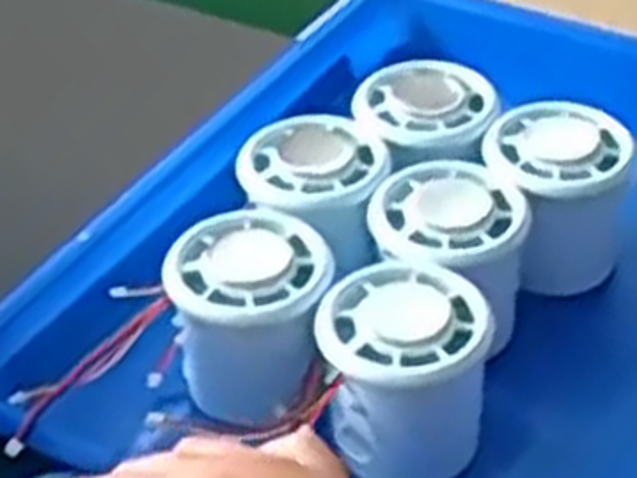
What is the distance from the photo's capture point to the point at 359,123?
0.56 m

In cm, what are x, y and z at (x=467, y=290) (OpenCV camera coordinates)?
(5.0, 1.7, 47.7)

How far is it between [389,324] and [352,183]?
0.08 metres

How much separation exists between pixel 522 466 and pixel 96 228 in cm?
18.5

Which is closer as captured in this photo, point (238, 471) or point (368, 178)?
point (238, 471)

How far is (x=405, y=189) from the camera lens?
1.723 feet

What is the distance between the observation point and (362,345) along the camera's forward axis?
46.2 centimetres

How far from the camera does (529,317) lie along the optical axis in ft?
1.82

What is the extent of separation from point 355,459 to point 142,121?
0.32 meters

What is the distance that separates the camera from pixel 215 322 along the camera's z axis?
1.570 ft

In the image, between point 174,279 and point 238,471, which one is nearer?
point 238,471

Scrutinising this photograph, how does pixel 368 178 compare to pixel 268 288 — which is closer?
pixel 268 288

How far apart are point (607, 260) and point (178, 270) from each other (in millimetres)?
183

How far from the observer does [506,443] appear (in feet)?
1.65

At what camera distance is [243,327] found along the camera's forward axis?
1.569 ft

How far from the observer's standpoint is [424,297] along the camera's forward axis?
0.48m

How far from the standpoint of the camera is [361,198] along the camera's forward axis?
525mm

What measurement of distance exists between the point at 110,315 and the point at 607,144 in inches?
7.90

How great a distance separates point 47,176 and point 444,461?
14.12 inches

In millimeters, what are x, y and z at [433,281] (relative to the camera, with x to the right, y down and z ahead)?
(39, 14, 483)

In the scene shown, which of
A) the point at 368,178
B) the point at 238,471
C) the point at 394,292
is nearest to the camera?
the point at 238,471

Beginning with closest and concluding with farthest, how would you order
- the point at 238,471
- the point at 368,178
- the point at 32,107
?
the point at 238,471, the point at 368,178, the point at 32,107

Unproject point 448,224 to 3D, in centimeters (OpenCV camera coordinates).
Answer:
(4.6, -0.5, 50.7)
